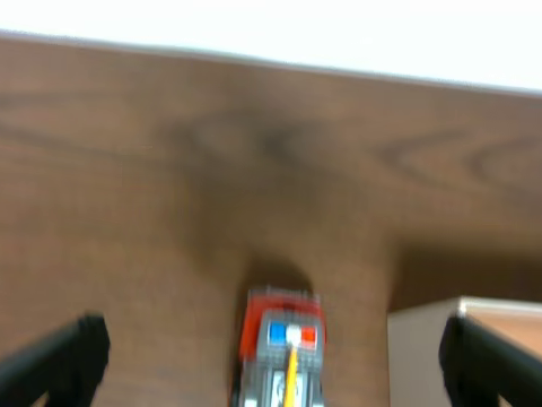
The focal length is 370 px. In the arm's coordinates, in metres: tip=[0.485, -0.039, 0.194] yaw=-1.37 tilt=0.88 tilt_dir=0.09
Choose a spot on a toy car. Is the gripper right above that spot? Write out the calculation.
Toy car: at (277, 378)
Where the gripper would land: (230, 355)
Gap right in the image ≈ 0.025 m
Gap up in the image ≈ -0.013 m
Image right, in the arm's axes = (cos(yaw), sin(yaw)) = (cos(-1.37), sin(-1.37)) = (0.199, -0.980)
Image up, in the arm's axes = (-sin(yaw), cos(yaw)) = (0.980, 0.199)
Move = gap right * image right + gap up * image up = 0.025 * (0.199, -0.980) + (-0.013) * (0.980, 0.199) = (-0.008, -0.027) m
Goal = tip + move = (0.485, -0.039) + (-0.008, -0.027) = (0.477, -0.066) m
Distance to move = sqrt((-0.008)^2 + (-0.027)^2) = 0.028 m
Lined up (within 0.02 m)? 0.028 >= 0.02, so no
